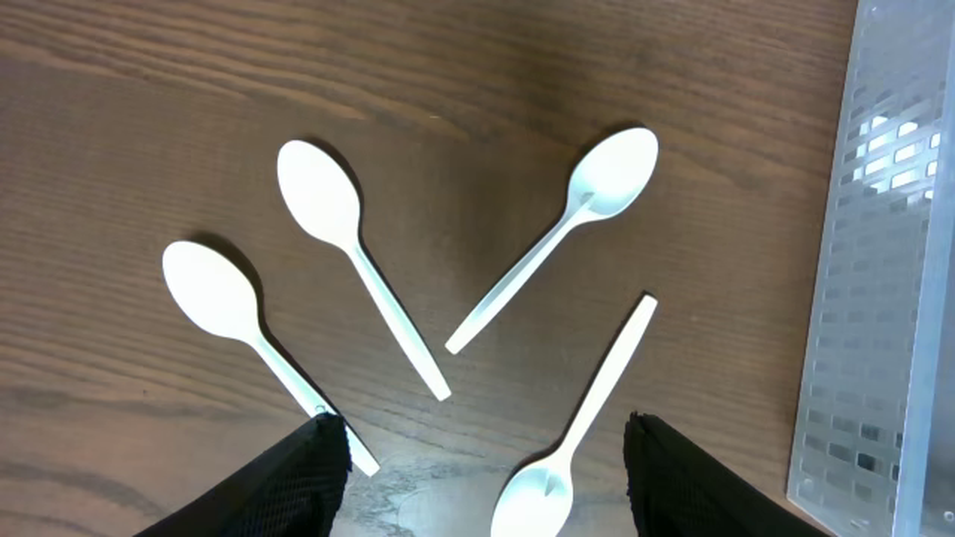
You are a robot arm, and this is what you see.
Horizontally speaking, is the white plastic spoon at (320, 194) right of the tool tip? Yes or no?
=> No.
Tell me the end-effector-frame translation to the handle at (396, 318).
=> Left 48 millimeters, down 75 millimeters, forward 165 millimeters.
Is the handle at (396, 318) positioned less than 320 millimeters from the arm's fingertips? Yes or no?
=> Yes.
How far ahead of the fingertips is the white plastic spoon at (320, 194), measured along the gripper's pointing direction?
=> 194 millimeters.
